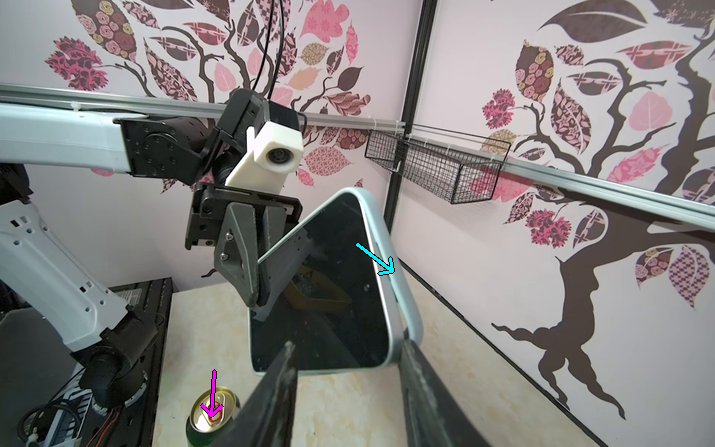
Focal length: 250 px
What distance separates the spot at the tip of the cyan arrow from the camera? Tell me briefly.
Somewhere near 10.1 centimeters.
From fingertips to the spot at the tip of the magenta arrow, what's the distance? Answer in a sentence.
It's 34.8 centimeters.
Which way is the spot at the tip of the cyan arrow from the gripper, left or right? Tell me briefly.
Confirmed: right.
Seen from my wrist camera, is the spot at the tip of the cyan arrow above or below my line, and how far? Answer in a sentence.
That's 2.4 centimeters up, gripper frame.
